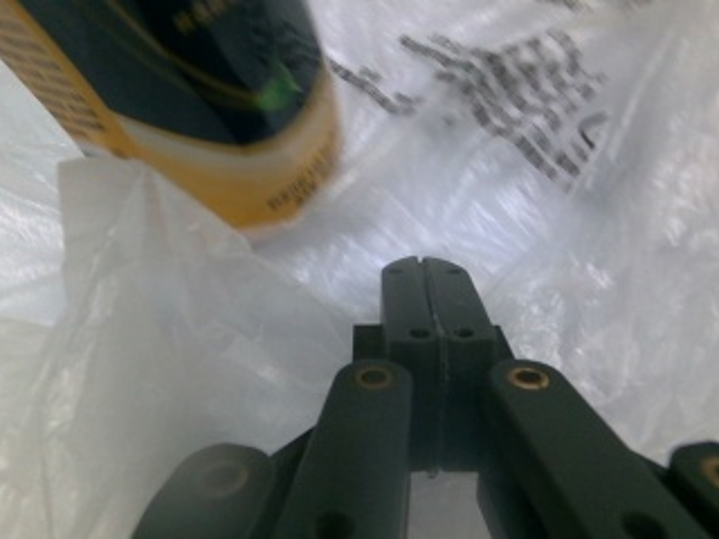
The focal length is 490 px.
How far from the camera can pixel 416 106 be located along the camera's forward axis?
5.88 inches

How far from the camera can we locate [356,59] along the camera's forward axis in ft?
0.519

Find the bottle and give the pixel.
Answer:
[194, 111]

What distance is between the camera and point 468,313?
0.084 m

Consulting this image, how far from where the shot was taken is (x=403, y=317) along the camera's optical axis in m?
0.084

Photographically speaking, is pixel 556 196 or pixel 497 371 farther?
pixel 556 196

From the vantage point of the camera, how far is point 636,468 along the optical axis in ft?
0.170

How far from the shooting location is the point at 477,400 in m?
0.075

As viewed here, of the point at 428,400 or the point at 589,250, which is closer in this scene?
the point at 428,400

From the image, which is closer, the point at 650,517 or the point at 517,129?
the point at 650,517

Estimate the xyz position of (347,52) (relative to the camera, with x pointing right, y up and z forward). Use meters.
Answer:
(-0.004, 0.071, 0.160)

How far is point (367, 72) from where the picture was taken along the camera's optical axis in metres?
0.156

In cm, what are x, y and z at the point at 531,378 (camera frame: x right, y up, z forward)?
(2.5, -1.6, 7.0)

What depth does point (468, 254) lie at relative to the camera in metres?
0.133

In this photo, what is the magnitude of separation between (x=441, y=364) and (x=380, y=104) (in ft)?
0.328

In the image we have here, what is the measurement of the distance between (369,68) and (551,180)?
67 mm

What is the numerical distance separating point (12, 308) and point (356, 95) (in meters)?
0.112

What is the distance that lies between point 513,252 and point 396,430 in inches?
3.41
